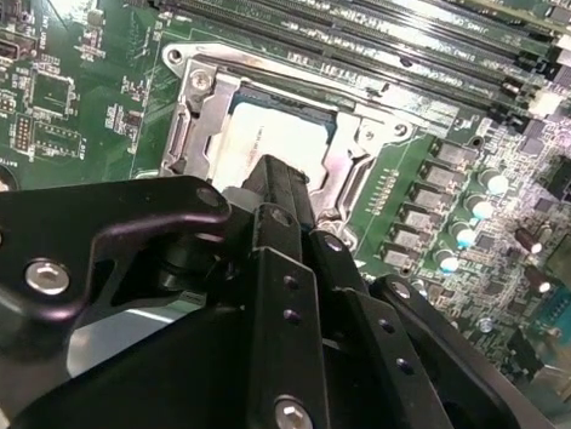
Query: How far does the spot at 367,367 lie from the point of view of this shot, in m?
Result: That's 0.086 m.
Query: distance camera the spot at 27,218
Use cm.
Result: I'd estimate 7.5 cm.
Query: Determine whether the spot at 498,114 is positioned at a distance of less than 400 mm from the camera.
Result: Yep.
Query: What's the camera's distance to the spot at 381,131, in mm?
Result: Close to 198 mm.
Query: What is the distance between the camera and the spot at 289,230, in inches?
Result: The camera is 4.7 in from the spot at 289,230.
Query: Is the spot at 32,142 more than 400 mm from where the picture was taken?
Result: Nope.
